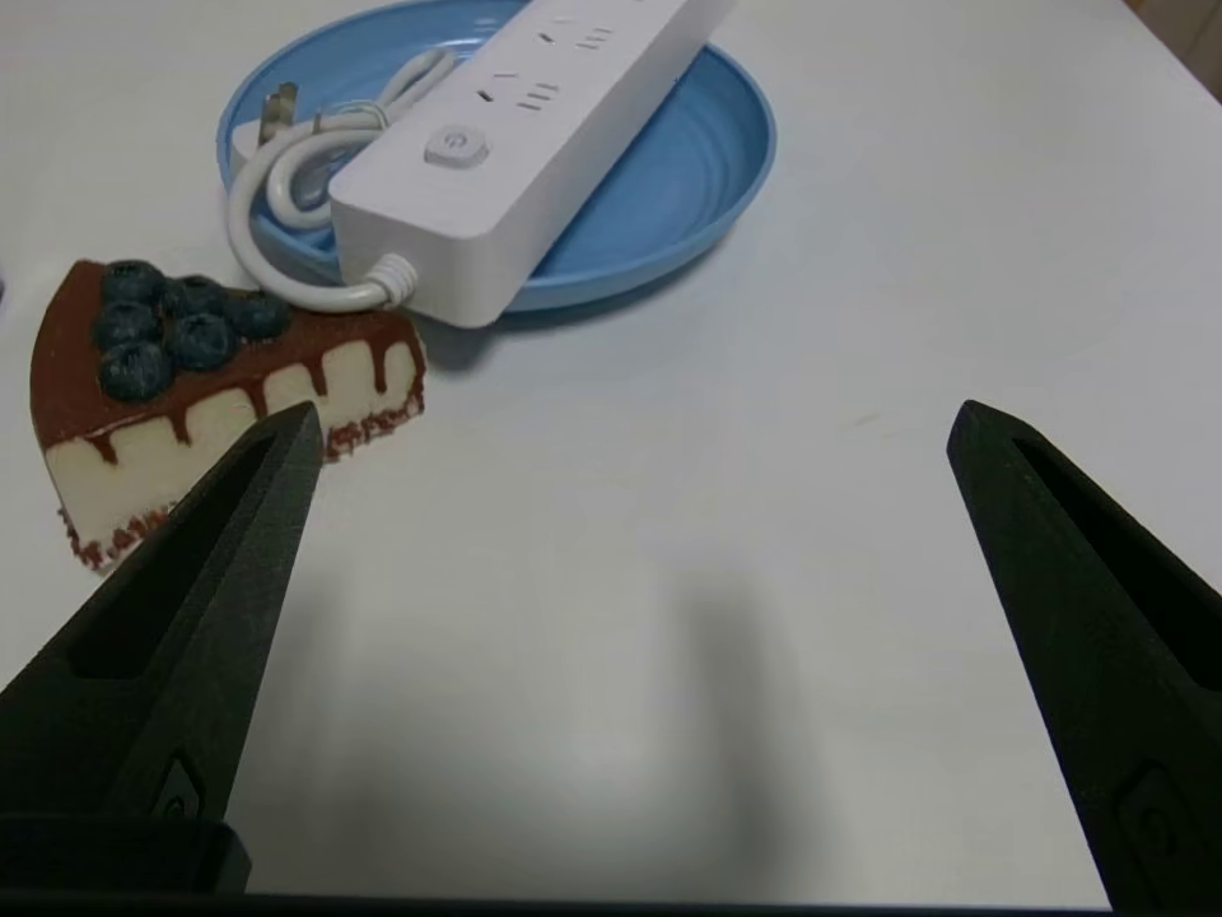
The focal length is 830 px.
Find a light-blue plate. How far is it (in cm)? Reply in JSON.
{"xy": [676, 192], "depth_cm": 31.1}
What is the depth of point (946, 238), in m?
0.31
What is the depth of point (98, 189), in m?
0.32
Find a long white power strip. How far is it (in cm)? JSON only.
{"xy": [461, 192], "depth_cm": 21.0}
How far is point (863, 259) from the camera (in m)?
0.30
